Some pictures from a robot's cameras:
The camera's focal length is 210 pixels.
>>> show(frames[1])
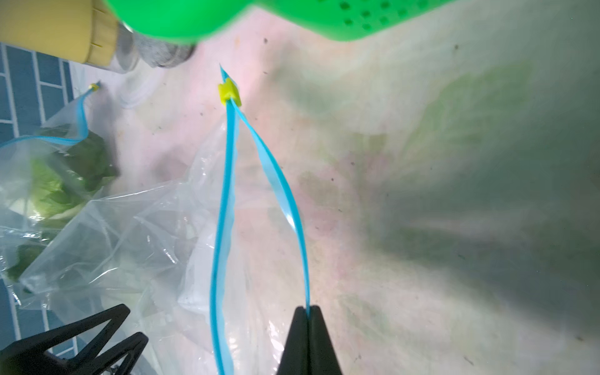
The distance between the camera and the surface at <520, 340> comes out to 9 cm.
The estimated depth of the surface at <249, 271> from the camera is 18 cm.
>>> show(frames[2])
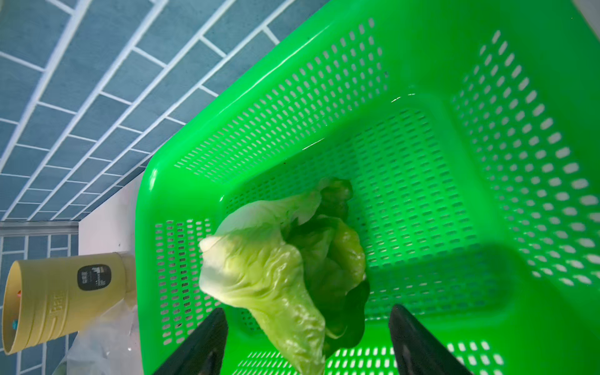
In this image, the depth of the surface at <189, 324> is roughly 24 cm.
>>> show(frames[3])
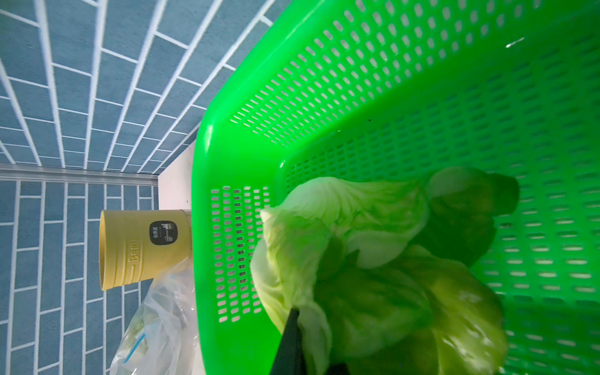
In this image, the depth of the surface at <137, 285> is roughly 68 cm.
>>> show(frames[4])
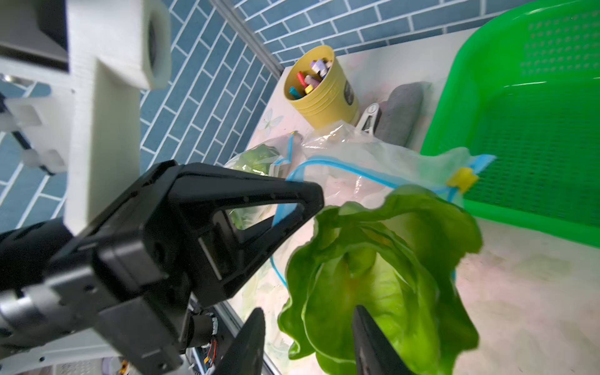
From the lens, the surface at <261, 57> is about 75 cm away.
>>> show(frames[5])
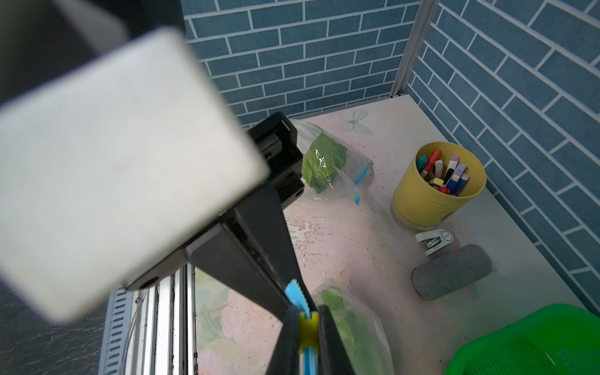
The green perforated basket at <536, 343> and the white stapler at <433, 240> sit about 21 cm from each other.
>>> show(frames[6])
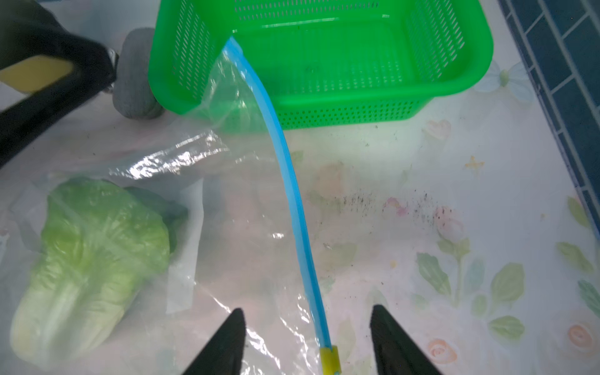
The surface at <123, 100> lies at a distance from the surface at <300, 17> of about 30 cm.
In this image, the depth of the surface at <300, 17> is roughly 36 cm.
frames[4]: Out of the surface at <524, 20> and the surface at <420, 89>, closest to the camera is the surface at <524, 20>.
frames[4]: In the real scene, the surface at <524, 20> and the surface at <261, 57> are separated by 70 cm, point to point.
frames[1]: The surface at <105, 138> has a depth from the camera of 38 cm.
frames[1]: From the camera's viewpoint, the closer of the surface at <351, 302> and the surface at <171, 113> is the surface at <351, 302>.
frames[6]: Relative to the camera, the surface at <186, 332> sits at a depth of 25 cm.
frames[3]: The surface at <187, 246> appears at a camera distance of 37 cm.
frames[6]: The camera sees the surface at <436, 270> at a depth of 25 cm.
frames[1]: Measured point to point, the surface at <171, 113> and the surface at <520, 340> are 31 cm apart.
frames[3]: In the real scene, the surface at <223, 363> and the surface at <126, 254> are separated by 24 cm, point to point.
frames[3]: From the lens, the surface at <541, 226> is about 12 cm away.
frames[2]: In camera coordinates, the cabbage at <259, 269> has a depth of 15 cm.
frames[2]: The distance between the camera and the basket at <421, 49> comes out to 17 cm.
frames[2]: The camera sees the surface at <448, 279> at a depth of 18 cm.
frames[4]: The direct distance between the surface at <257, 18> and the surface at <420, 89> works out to 55 cm.
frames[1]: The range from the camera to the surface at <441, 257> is 10 cm.
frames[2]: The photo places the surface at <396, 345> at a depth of 9 cm.
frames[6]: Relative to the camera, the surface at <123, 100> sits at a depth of 31 cm.
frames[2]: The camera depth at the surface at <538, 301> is 15 cm.
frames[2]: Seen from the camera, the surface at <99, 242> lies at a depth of 56 cm.
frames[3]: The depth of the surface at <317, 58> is 14 cm.
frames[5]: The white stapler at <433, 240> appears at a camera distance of 44 cm.
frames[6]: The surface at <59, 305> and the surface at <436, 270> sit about 36 cm from each other.
